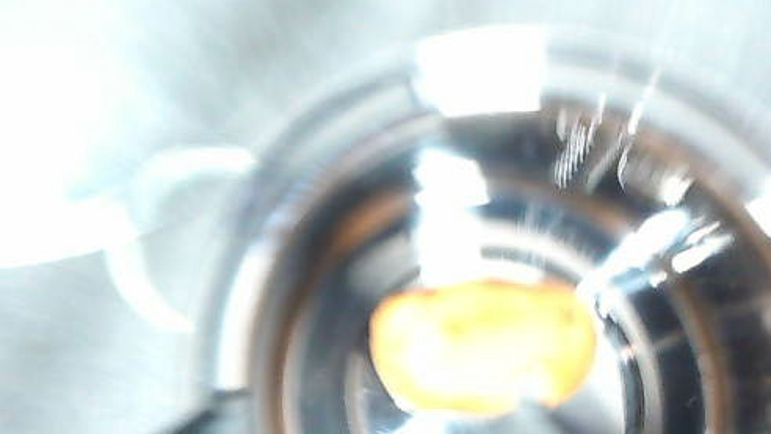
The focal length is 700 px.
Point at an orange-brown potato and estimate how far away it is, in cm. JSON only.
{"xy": [472, 348], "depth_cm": 26.3}
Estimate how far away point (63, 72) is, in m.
0.402
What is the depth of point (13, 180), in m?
0.388
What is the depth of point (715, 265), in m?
0.291
